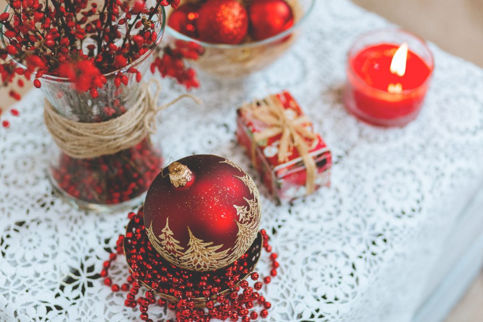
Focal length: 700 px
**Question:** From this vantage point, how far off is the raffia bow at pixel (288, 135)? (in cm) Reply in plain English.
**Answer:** The raffia bow at pixel (288, 135) has a depth from the camera of 53.6 centimeters.

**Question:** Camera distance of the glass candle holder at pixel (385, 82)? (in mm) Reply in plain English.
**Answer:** From the viewpoint of this photo, the glass candle holder at pixel (385, 82) is 576 millimeters away.

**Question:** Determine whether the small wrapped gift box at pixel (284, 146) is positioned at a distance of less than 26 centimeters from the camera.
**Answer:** No.

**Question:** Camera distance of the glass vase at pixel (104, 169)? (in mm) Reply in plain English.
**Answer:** The glass vase at pixel (104, 169) is at a depth of 514 millimeters.

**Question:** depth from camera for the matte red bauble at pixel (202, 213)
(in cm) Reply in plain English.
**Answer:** The estimated depth of the matte red bauble at pixel (202, 213) from the camera is 44.9 centimeters.

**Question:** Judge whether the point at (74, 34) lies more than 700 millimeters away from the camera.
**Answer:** No.

